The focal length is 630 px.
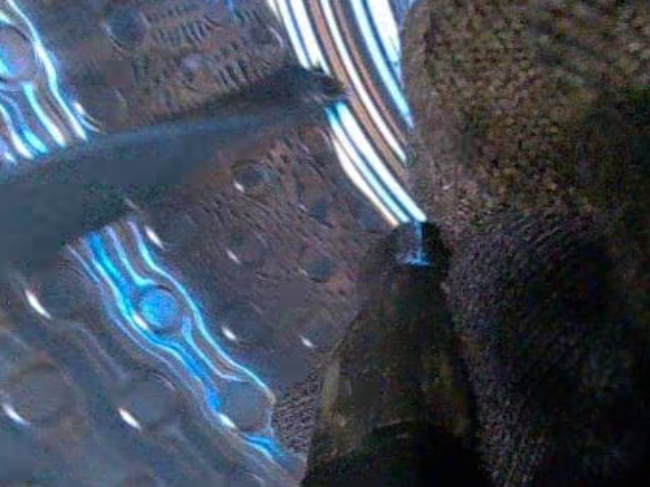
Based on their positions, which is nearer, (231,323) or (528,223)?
(528,223)

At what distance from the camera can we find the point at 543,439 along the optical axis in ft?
0.193

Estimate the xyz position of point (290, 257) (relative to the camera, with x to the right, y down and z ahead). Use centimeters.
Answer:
(-2.1, 0.9, 38.3)

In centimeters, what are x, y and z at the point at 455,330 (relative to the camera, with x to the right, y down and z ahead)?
(1.4, 0.9, 6.5)

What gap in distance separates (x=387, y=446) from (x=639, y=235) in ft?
0.098

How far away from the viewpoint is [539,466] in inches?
2.33

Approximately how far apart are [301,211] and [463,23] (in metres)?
0.339

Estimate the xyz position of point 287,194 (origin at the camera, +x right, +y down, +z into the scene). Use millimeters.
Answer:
(-23, -31, 397)

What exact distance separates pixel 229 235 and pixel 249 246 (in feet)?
0.045

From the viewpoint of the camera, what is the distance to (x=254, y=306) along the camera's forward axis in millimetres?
351

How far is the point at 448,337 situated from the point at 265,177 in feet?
1.099

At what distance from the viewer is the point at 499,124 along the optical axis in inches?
2.37

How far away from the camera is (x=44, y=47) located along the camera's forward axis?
31.1 cm

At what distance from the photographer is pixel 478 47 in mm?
60

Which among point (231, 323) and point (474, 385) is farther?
point (231, 323)

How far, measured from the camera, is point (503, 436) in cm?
6.1

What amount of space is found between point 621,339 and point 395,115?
1.270 ft

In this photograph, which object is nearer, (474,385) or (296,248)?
(474,385)

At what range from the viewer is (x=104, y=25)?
0.335 metres

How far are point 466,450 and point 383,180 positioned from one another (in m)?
0.389

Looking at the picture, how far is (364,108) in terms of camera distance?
0.430m
